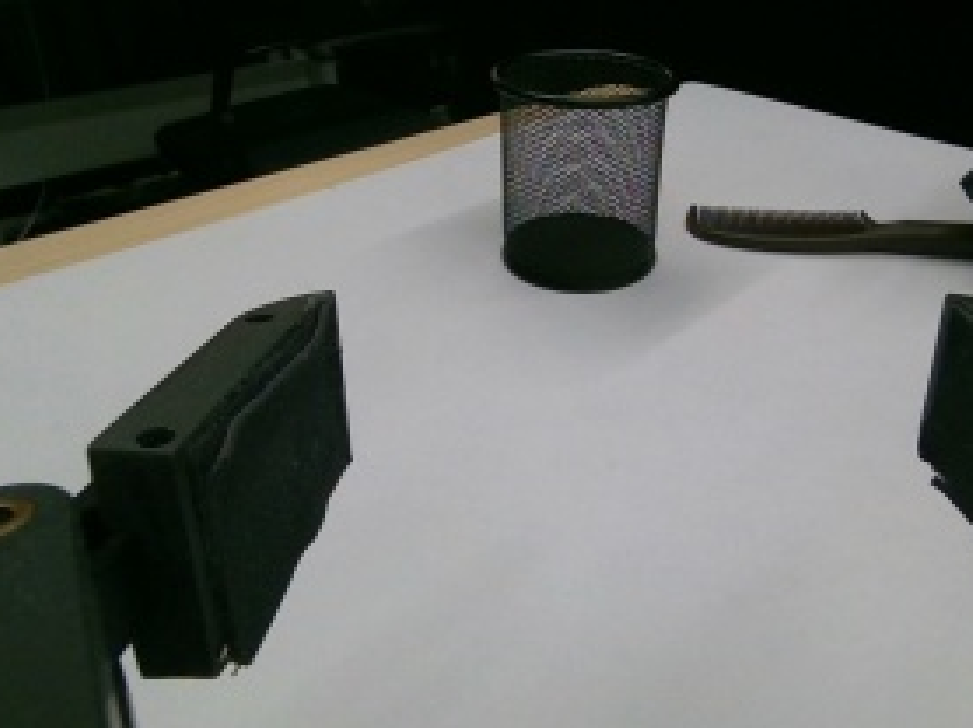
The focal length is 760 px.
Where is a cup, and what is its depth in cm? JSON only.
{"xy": [582, 99], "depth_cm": 32.9}
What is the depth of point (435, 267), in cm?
40.5
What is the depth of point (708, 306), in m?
0.38
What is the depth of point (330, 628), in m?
0.22
